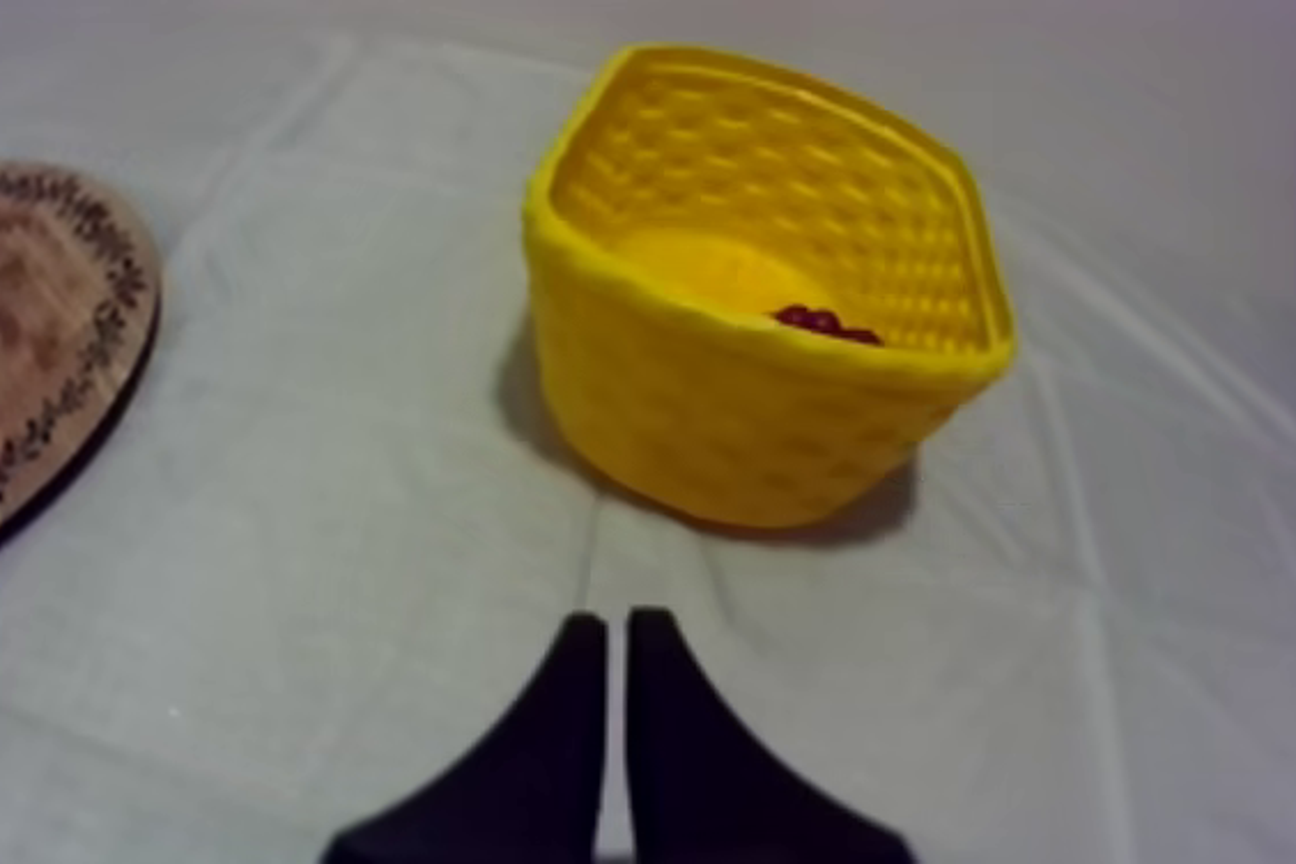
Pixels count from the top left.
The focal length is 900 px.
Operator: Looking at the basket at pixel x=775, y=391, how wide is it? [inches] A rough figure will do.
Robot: about 6 inches
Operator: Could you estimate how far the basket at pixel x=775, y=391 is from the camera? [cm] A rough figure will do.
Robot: about 28 centimetres
